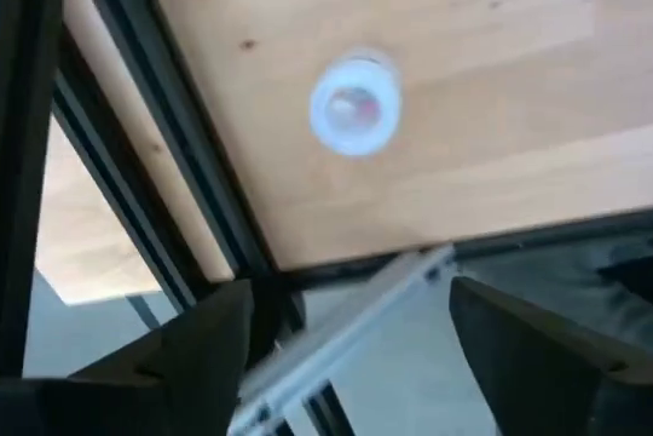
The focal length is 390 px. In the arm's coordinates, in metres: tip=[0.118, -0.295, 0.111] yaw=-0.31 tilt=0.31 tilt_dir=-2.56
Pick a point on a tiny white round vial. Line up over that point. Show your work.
Tiny white round vial: pixel (357, 91)
Where the gripper would land: (381, 132)
Gap right in the image: about -0.008 m
Gap up in the image: about 0.036 m
Image right, in the arm's axes = (cos(yaw), sin(yaw)) = (cos(-0.31), sin(-0.31)) = (0.952, -0.305)
Image up, in the arm's axes = (-sin(yaw), cos(yaw)) = (0.305, 0.952)
Move = gap right * image right + gap up * image up = -0.008 * (0.952, -0.305) + 0.036 * (0.305, 0.952) = (0.003, 0.037) m
Goal = tip + move = (0.118, -0.295) + (0.003, 0.037) = (0.121, -0.258) m
Distance to move = sqrt(0.003^2 + 0.037^2) = 0.037 m
Lined up before the move (within 0.02 m)? 0.037 >= 0.02, so no
